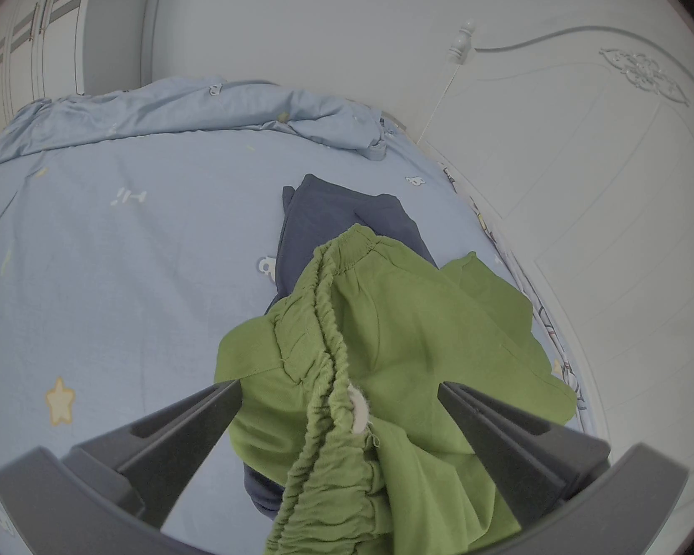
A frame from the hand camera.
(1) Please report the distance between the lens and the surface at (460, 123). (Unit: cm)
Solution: Approximately 58.7cm.
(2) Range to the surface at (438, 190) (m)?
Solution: Approximately 0.501m.
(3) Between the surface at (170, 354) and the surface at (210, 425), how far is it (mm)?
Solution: Approximately 100mm.
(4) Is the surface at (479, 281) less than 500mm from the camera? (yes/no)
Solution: Yes.
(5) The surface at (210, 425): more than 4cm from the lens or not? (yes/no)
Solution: Yes.
